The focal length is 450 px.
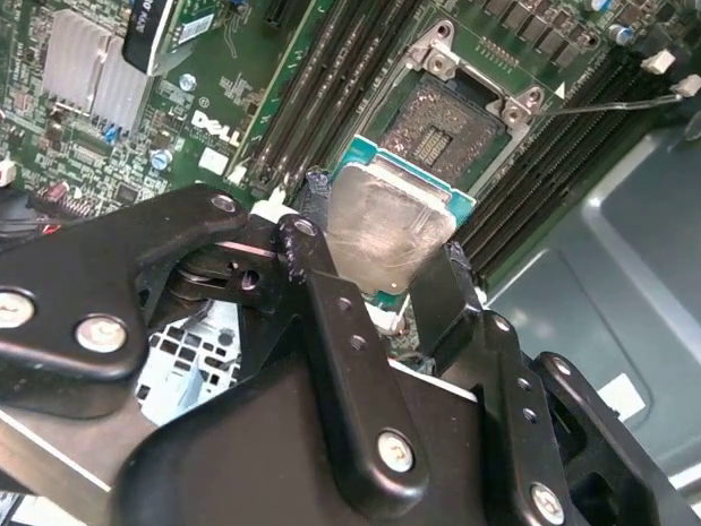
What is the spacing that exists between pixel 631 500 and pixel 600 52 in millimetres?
198

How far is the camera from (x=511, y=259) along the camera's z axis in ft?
0.898

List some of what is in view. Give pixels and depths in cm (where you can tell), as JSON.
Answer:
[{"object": "cpu", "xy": [387, 230], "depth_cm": 14.5}, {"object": "thin wire locking lever", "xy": [623, 105]}]

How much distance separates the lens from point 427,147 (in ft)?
0.760

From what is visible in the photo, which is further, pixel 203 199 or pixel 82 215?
pixel 82 215

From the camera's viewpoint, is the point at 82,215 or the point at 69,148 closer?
the point at 69,148

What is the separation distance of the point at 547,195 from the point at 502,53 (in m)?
0.082

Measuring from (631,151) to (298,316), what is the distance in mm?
227

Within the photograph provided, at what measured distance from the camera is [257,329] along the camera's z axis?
106mm

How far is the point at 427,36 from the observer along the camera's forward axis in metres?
0.203

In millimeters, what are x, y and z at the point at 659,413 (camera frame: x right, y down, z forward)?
(115, 56, 167)

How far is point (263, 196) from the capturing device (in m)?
0.242

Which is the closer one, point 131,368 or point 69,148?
point 131,368

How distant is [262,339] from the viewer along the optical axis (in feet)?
0.334

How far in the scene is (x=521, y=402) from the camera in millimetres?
87

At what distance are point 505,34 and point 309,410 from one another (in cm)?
19.9

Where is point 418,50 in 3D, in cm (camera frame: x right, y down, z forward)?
(3.1, -9.8, 20.5)

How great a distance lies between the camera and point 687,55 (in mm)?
204
